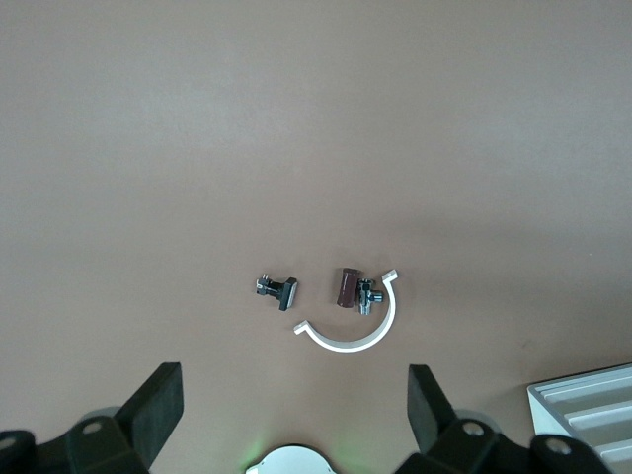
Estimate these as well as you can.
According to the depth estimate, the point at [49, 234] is 0.648 m from the camera.
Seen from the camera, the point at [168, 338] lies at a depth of 0.681 m.
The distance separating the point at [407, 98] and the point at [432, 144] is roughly 0.081 m.
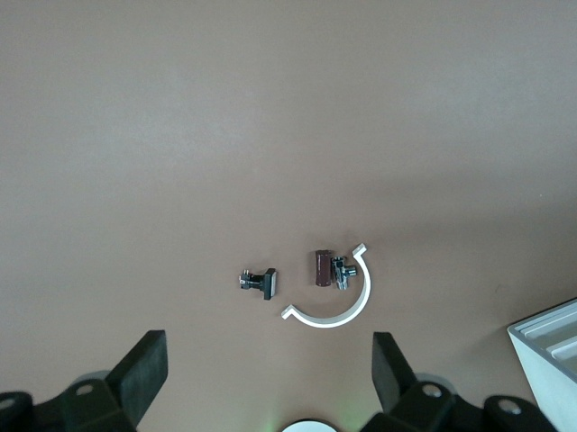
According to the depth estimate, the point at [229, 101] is 0.588 m from the camera.
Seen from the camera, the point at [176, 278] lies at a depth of 0.650 m.
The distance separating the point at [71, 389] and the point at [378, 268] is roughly 0.580 m.
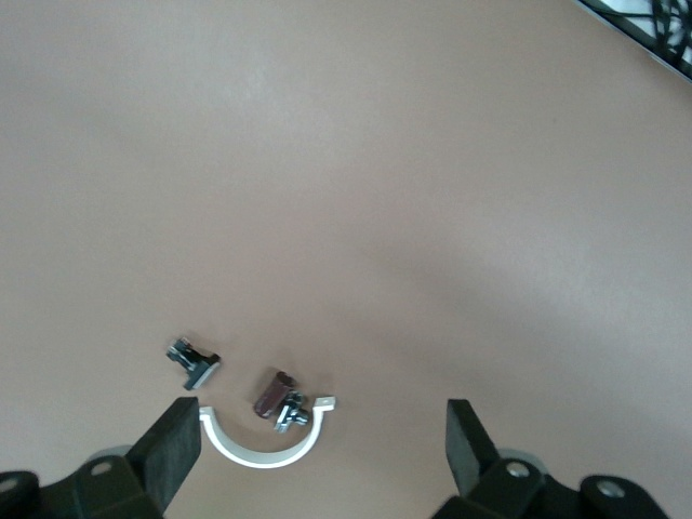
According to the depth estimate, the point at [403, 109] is 0.504 m from the camera.
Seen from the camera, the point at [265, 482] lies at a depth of 0.615 m.
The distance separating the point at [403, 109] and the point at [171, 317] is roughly 0.405 m.
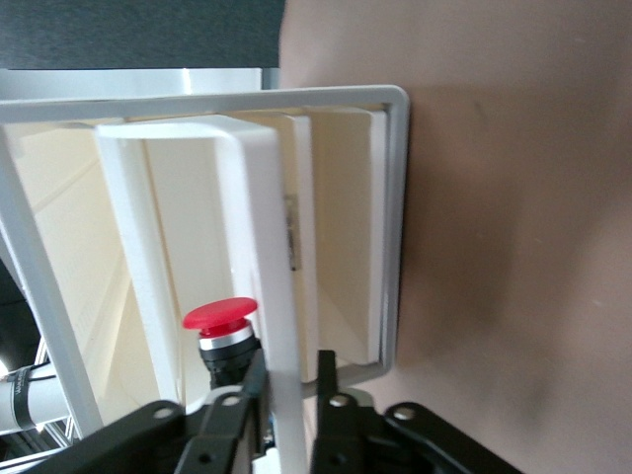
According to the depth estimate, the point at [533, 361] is 0.219 m from the camera.
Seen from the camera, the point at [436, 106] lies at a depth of 0.273 m.
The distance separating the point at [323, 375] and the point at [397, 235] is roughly 0.224 m.
